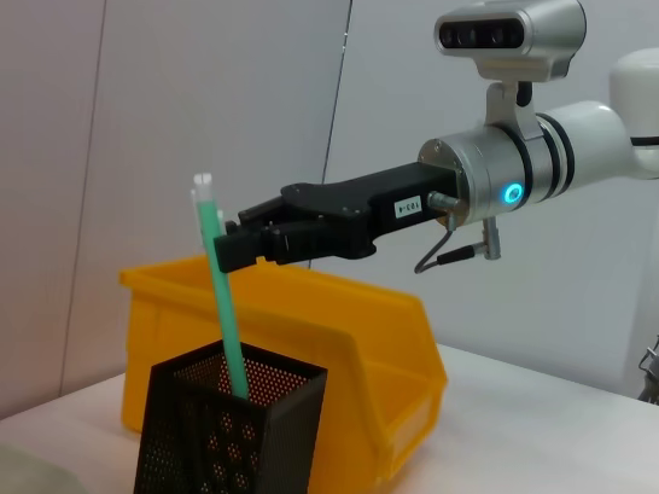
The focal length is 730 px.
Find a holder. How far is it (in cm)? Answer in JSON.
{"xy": [231, 430], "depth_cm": 36.8}
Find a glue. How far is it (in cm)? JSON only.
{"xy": [220, 285], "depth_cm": 39.0}
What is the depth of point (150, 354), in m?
0.522
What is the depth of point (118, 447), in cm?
52.1
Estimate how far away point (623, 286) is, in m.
0.841
